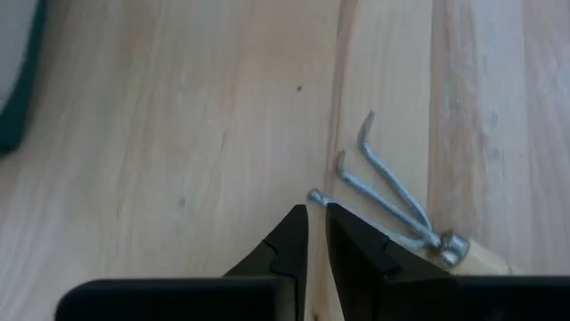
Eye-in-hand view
Question: Ignoring left-right and up-down, how far ahead of the fingers along the tool axis is the wooden-handled rake @ 386,201, in inches?
Answer: 0.6 inches.

Question: How far must the arm move sideways so the gripper is aligned with the wooden-handled rake @ 386,201, in inches?
Answer: Right: 1.3 inches.

